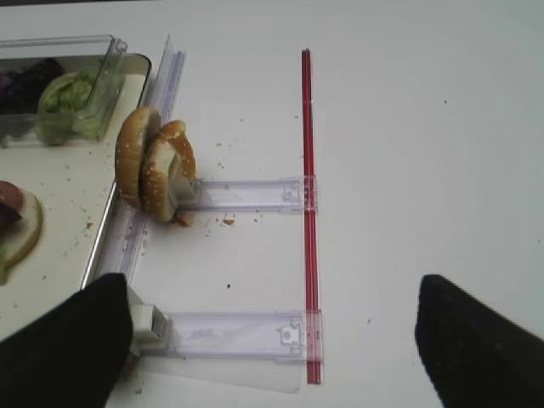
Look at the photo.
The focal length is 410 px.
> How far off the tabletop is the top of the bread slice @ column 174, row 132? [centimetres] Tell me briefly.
It reaches 8.1cm.
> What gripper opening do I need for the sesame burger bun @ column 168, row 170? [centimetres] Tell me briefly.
The sesame burger bun @ column 168, row 170: about 4.7cm.
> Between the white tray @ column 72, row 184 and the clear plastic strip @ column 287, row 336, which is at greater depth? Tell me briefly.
I think the white tray.
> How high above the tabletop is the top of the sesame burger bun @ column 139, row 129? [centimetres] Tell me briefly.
Its top is 9.1cm up.
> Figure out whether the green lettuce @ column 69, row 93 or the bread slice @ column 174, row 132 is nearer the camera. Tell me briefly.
The bread slice, it seems.
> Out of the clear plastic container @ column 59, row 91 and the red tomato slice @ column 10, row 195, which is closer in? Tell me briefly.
I'd say the red tomato slice.
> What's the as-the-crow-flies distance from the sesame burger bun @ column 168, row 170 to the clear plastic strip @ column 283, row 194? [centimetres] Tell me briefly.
Looks like 11.9cm.
